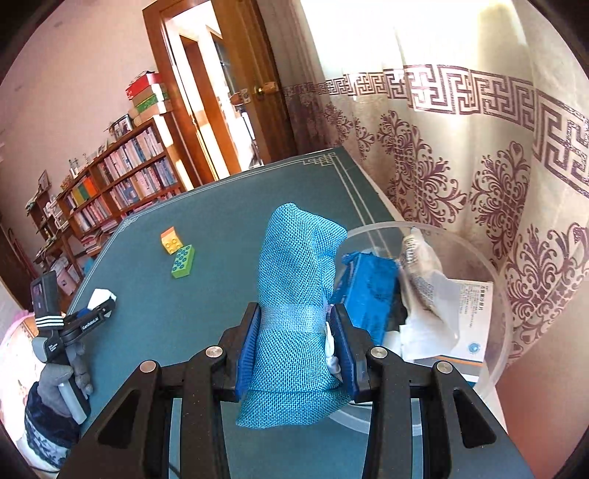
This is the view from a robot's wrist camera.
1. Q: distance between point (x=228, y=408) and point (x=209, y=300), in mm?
Somewhere around 149 mm.
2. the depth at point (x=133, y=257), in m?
The depth is 0.435 m.
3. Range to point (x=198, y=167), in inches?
Maybe 59.3 in.
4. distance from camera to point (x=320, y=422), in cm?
I'd say 15.0 cm.
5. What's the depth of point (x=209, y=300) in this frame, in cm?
28.7 cm, roughly.
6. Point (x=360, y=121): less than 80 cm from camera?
yes
